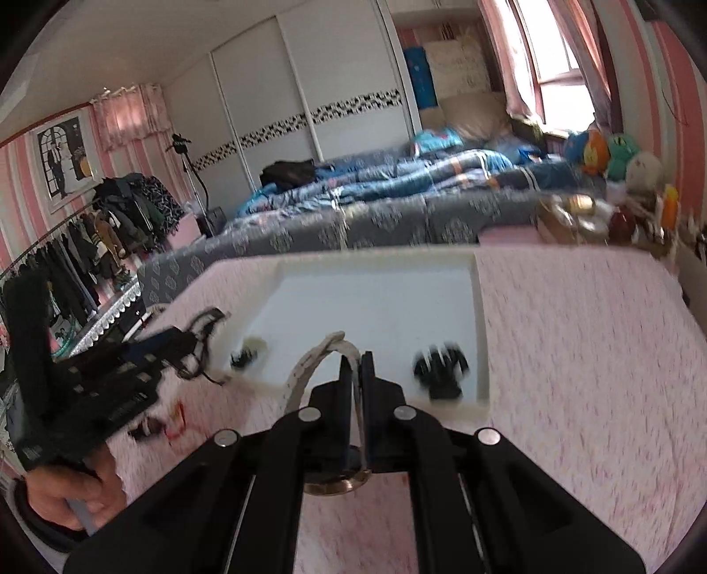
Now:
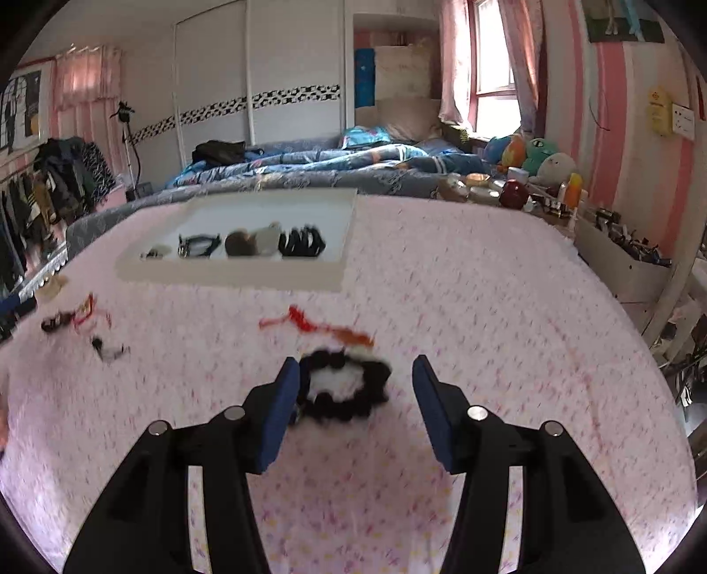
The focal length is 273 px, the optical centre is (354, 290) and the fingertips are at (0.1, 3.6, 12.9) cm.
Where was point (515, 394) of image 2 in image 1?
[624, 519]
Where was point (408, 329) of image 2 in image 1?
[552, 466]
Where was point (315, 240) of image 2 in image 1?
[461, 368]
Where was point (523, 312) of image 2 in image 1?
[647, 418]
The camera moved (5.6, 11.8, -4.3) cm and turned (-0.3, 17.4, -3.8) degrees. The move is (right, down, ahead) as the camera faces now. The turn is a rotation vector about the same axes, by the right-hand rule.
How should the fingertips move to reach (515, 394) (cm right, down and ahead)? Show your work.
In image 1: (624, 519)
Lens distortion: too large to triangulate
Depth ≈ 16.6 cm
Right of the camera ≈ 11.9 cm
Down from the camera ≈ 7.7 cm
Offset = (right, down, depth) − fingertips = (11.9, 7.7, 16.6) − (0.1, 3.6, 12.9) = (11.8, 4.1, 3.7) cm
Would the fingertips close on that exact spot? no
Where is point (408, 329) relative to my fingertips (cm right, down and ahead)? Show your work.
In image 1: (552, 466)
Lens distortion: too large to triangulate
Depth ≈ 22.6 cm
Right of the camera = (x − centre x) × depth ÷ focal length = (408 − 354) × 22.6 ÷ 273 = 4.5 cm
Down from the camera = (y − centre y) × depth ÷ focal length = (329 − 290) × 22.6 ÷ 273 = 3.2 cm
Offset = (right, down, depth) − fingertips = (4.5, 3.2, 22.6) − (0.1, 3.6, 12.9) = (4.4, -0.4, 9.7) cm
Would the fingertips close on that exact spot? no
